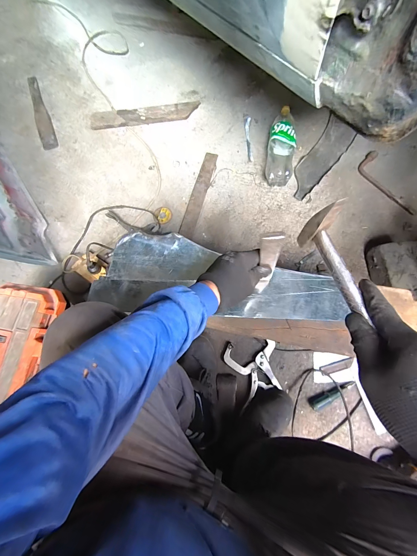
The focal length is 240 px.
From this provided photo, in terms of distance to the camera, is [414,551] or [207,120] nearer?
[414,551]

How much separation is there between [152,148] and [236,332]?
847 mm

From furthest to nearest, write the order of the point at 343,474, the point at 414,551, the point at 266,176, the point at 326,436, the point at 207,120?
the point at 207,120
the point at 266,176
the point at 326,436
the point at 343,474
the point at 414,551

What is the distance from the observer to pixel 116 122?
101.1 centimetres

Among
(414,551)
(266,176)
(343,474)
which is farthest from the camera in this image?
(266,176)

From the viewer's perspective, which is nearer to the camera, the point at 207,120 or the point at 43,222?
the point at 43,222

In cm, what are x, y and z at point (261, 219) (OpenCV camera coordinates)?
(19.4, -21.6, 89.1)

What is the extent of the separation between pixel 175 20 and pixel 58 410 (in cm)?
170.3

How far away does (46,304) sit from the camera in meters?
0.598

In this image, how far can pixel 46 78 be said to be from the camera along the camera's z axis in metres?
1.114

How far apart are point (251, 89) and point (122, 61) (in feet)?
2.043

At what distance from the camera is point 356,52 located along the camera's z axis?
0.367 meters

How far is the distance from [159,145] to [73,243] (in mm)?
522

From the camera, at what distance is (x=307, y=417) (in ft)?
2.379

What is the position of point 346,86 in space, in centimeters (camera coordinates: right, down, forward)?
(23.4, -32.4, 40.7)

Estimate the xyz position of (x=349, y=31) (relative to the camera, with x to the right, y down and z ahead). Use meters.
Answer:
(0.210, -0.368, 0.358)

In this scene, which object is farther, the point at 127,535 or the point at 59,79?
the point at 59,79

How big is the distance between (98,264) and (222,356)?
50.1 centimetres

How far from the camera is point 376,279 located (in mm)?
781

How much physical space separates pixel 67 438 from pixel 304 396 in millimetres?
699

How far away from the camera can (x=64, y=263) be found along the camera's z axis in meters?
0.852

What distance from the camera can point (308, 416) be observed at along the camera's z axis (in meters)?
0.726

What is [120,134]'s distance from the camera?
1008 mm
